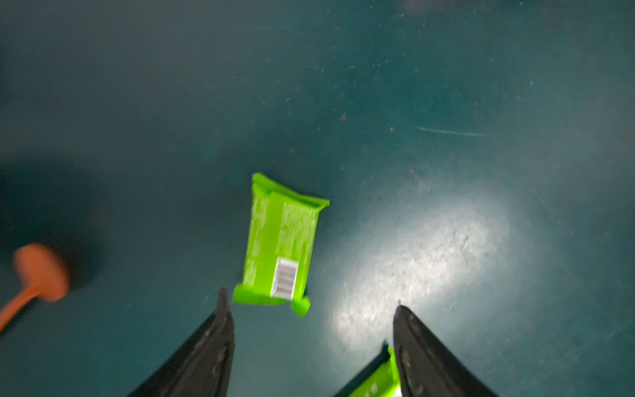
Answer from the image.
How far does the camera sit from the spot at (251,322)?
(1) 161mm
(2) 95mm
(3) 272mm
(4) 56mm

1

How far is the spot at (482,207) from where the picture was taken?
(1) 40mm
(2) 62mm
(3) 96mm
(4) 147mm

4

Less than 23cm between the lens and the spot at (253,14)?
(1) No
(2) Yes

2

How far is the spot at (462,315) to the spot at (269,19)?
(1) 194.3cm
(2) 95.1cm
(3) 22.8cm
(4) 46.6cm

3

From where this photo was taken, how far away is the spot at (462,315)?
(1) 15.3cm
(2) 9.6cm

1

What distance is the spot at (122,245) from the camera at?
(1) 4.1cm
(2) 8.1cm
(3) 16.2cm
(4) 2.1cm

3

